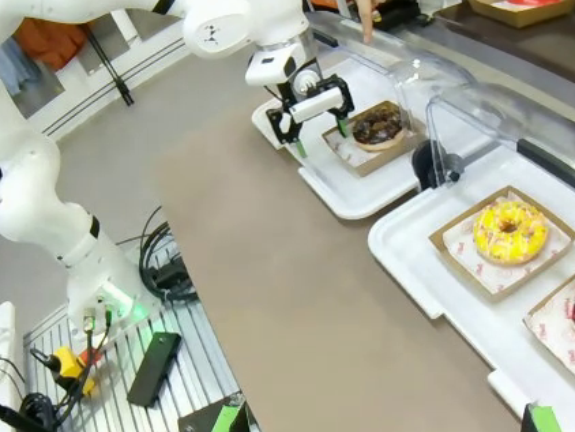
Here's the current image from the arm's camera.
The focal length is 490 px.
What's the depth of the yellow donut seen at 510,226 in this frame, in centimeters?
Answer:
60.5 centimeters.
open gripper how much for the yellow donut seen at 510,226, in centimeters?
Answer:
9.4 centimeters or so.
